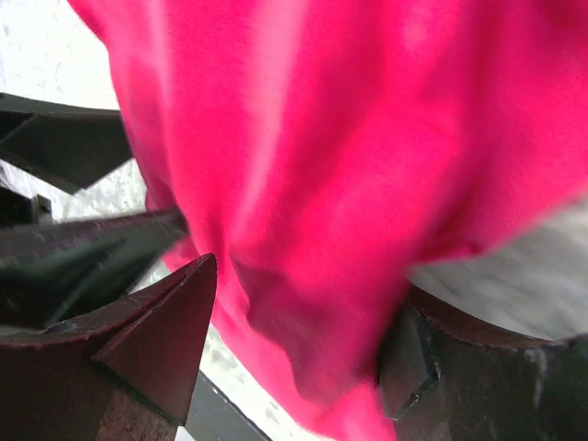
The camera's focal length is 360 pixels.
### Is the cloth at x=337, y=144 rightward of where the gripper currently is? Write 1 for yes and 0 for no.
1

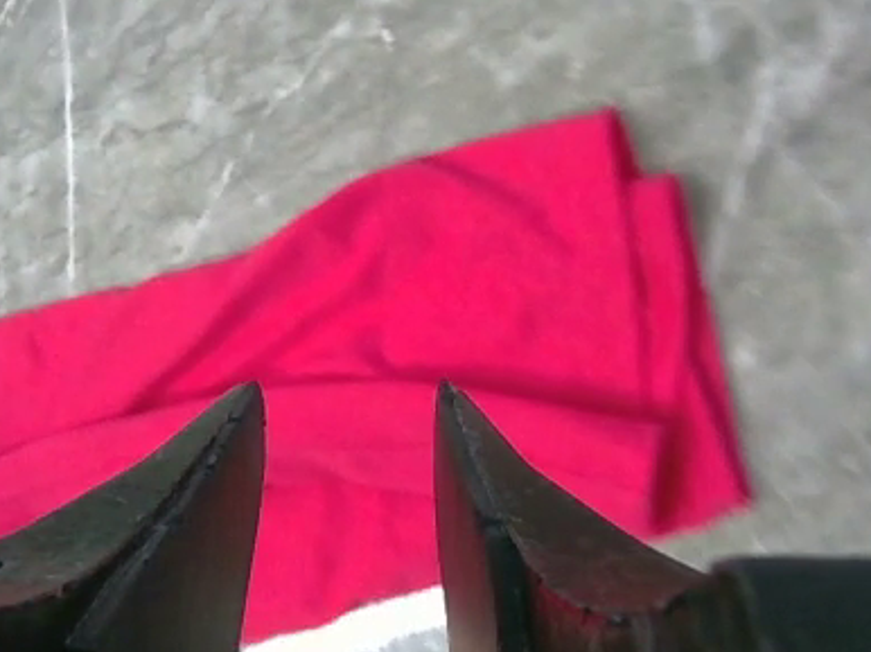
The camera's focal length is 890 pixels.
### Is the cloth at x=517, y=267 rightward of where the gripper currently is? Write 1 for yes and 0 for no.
1

